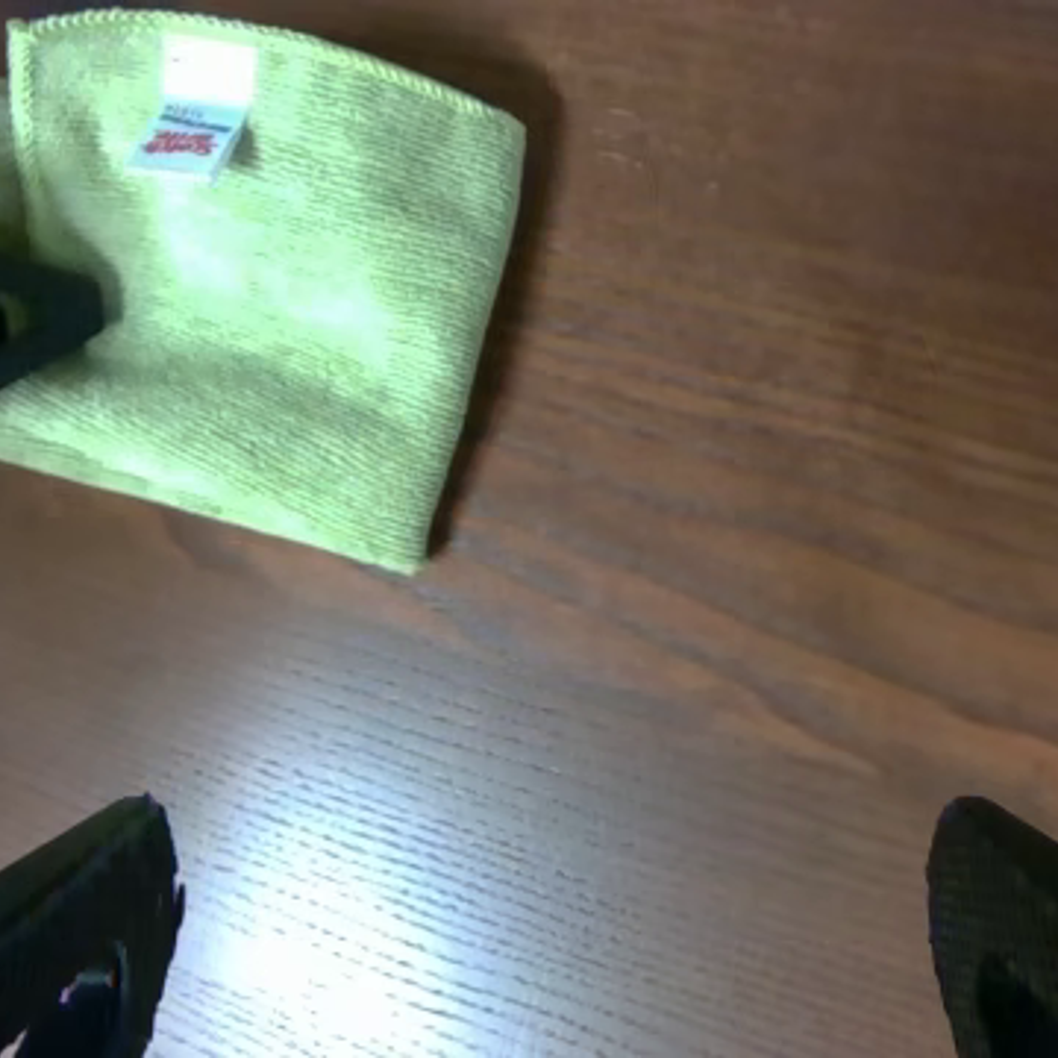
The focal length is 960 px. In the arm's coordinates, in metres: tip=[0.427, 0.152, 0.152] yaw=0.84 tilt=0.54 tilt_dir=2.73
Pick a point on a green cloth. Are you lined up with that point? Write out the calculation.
Green cloth: at (257, 407)
Where the gripper would land: (653, 705)
Offset right in the image ~ -0.102 m
Offset up in the image ~ 0.078 m
Image right, in the arm's axes = (cos(yaw), sin(yaw)) = (cos(0.84), sin(0.84)) = (0.667, 0.745)
Image up, in the arm's axes = (-sin(yaw), cos(yaw)) = (-0.745, 0.667)
Move = offset right * image right + offset up * image up = -0.102 * (0.667, 0.745) + 0.078 * (-0.745, 0.667) = (-0.126, -0.024) m
Goal = tip + move = (0.427, 0.152) + (-0.126, -0.024) = (0.301, 0.128) m
Distance to move = sqrt((-0.126)**2 + (-0.024)**2) = 0.128 m
Lined up (within 0.02 m)? 0.128 >= 0.02, so no
